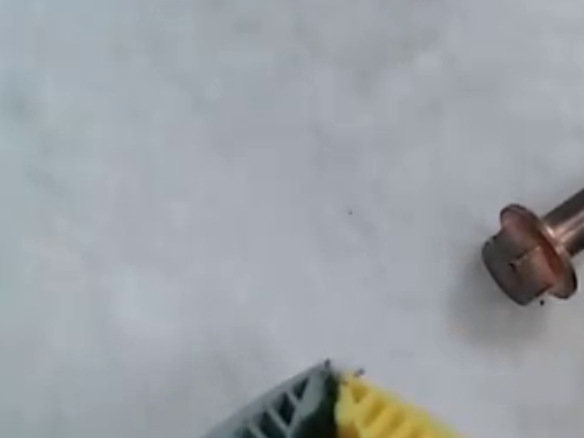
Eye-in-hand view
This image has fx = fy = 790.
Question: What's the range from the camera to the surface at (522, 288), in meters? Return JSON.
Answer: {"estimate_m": 0.135}

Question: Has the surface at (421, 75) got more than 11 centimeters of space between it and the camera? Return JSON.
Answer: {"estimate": true}

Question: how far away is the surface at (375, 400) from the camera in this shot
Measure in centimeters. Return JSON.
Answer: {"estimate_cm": 12.2}

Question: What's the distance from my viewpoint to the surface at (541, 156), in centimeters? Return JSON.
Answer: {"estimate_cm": 15.1}

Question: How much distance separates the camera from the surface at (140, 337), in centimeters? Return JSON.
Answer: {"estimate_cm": 15.3}

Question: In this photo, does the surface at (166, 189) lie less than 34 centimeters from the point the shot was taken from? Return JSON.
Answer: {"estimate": true}

